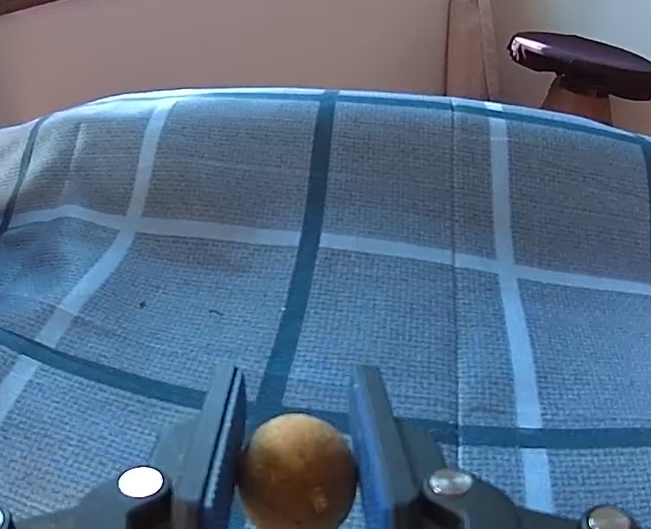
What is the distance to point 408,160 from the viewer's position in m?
0.298

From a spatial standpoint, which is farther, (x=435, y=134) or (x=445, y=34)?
(x=445, y=34)

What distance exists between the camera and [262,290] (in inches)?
10.17

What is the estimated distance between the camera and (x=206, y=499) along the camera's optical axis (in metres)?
0.077

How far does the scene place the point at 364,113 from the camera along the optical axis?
310mm

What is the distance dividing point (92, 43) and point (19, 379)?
1.016 metres

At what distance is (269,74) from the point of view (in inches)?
56.96

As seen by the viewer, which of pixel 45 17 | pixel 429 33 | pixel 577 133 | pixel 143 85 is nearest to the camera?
pixel 577 133

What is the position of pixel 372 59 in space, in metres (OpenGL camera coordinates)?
(0.179, 0.742, -1.818)

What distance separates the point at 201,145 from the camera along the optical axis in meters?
0.305

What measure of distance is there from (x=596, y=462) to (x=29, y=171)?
0.367m

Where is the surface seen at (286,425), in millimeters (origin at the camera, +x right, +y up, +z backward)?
(-8, -33, -104)

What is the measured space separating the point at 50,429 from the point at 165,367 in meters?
0.057

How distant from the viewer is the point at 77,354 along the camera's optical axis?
8.36 inches

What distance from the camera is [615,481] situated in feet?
0.545

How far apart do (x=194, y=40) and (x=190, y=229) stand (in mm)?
1086

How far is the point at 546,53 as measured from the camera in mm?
1680

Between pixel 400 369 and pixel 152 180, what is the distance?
0.183 metres

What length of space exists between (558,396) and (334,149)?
7.21 inches

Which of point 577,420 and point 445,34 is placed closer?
point 577,420

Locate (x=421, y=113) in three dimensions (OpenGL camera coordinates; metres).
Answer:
(0.059, 0.091, -0.307)

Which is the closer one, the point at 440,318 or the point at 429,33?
the point at 440,318

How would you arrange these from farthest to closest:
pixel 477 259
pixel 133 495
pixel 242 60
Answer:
1. pixel 242 60
2. pixel 477 259
3. pixel 133 495
